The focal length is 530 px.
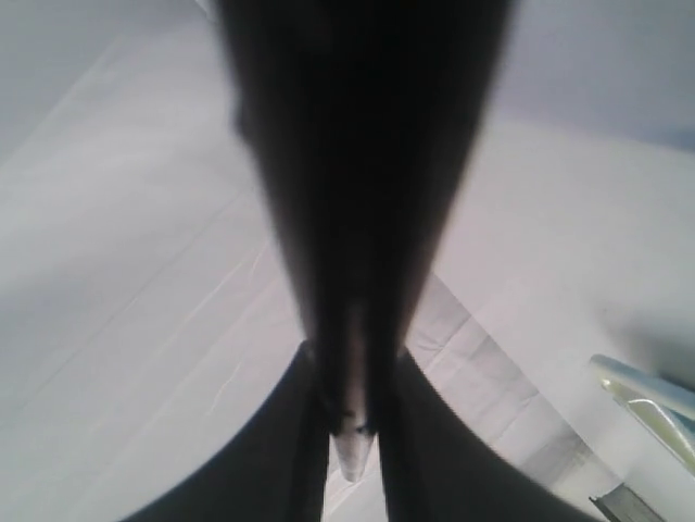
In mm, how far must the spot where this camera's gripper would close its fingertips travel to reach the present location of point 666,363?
103

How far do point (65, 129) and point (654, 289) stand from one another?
0.428 metres

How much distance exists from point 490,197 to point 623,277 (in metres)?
0.053

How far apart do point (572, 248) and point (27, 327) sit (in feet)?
1.578

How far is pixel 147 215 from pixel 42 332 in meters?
0.139

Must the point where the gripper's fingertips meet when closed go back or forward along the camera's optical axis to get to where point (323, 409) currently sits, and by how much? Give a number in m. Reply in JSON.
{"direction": "back", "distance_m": 0.022}

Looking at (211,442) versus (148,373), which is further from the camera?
(211,442)

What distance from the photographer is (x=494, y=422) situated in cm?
86.5

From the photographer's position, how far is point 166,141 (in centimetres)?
46.3

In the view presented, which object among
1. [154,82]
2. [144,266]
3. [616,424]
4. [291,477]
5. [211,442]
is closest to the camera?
[291,477]

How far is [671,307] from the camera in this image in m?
0.125

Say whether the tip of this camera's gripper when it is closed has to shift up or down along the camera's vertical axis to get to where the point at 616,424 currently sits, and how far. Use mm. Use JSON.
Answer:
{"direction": "down", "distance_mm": 102}

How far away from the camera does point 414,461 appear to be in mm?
72

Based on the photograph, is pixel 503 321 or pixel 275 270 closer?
pixel 503 321

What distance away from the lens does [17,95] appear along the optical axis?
1.307 feet

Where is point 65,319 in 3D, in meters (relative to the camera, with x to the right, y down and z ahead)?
(-0.254, 0.075, 0.488)

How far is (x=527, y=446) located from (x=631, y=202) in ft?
3.142

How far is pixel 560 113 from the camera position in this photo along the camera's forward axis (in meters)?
0.096

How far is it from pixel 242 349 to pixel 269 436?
528mm

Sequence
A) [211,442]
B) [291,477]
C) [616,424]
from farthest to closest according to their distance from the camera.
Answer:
[211,442]
[616,424]
[291,477]

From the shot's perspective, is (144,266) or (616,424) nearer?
(616,424)

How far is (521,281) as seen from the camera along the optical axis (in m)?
0.239

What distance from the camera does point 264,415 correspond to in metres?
0.085

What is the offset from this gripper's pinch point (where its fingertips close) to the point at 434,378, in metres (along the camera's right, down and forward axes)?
(0.124, 0.169, 0.635)

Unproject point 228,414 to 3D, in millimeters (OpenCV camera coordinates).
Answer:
(-135, 204, 615)

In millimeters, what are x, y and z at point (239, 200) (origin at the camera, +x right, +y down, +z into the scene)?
(-103, -35, 516)

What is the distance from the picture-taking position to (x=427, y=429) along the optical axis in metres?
0.081
